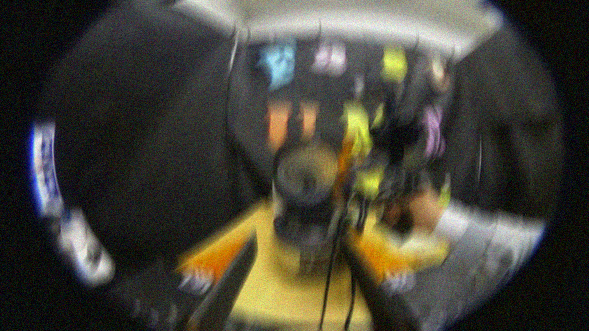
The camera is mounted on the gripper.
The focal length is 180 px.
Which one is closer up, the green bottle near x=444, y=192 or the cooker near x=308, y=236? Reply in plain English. The nearer one is the cooker.
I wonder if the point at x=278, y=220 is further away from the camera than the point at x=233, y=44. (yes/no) no
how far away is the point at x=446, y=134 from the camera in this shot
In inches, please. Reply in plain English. The point at x=446, y=134 sits about 31.0 inches away.
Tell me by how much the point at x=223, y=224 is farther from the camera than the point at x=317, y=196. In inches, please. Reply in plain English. Roughly 18.9 inches.
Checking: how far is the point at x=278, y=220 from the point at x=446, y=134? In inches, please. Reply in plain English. About 43.5 inches apart.
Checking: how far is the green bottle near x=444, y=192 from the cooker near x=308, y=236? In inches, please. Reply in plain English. Looks like 28.3 inches.
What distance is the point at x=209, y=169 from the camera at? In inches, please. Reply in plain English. Looks like 36.3 inches.
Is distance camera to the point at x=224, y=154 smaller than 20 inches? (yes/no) no
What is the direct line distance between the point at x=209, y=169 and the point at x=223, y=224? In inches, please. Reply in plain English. That's roughly 15.9 inches.
